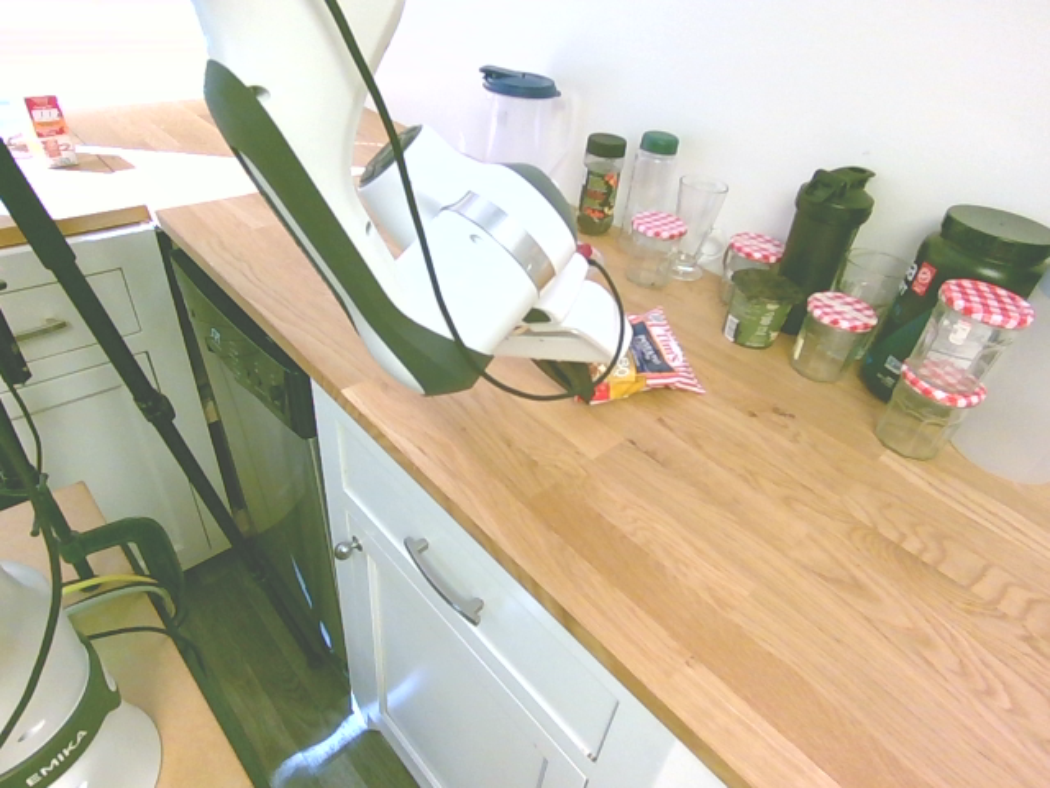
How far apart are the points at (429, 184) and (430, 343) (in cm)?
12.3
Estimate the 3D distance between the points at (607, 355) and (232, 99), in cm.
36.5
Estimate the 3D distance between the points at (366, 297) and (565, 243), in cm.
14.9
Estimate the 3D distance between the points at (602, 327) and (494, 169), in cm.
17.4
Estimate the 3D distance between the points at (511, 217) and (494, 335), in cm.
8.1
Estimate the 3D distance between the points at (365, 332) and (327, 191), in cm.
11.4
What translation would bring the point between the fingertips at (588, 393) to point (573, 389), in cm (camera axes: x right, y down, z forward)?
-1.8, -0.4, -2.0
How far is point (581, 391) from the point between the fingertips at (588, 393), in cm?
2.8
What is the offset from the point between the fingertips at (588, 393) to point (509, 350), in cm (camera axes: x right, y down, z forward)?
-8.7, -4.4, -5.5
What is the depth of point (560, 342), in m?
0.60
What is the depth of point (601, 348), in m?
0.57
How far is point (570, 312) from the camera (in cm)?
55.4
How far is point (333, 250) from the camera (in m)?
0.36
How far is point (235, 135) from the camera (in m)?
0.31
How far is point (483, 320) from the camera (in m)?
0.44
